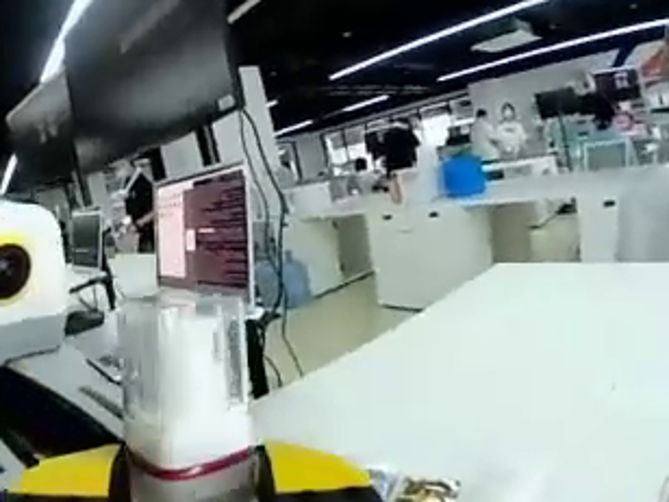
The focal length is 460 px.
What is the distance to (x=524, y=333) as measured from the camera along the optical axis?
2.482 feet

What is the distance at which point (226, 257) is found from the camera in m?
0.73

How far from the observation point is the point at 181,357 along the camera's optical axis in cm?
9.4

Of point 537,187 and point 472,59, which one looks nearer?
point 537,187

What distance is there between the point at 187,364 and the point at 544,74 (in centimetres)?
612.2

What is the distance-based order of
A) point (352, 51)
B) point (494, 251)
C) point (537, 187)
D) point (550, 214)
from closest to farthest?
1. point (537, 187)
2. point (494, 251)
3. point (550, 214)
4. point (352, 51)

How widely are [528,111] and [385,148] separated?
7.690 feet

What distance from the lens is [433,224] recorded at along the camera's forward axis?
2887 millimetres

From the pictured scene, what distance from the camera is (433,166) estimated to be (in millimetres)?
3014

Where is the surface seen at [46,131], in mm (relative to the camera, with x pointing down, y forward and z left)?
(-414, 1272, 943)

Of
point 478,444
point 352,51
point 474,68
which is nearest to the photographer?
point 478,444

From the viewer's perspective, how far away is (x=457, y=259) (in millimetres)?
2809

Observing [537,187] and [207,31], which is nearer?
[207,31]

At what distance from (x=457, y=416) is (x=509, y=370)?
13.9cm

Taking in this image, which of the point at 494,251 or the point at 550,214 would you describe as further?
the point at 550,214

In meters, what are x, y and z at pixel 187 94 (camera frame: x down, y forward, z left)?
(-0.212, 0.563, 0.188)

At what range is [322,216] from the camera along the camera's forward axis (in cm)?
359.9

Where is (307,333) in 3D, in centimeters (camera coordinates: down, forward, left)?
(56.3, 310.9, 17.5)

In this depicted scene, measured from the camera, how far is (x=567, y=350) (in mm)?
648

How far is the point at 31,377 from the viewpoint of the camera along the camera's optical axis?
0.15 m

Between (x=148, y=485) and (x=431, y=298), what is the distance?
302.5cm

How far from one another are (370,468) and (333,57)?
5265mm

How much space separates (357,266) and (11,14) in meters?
3.48
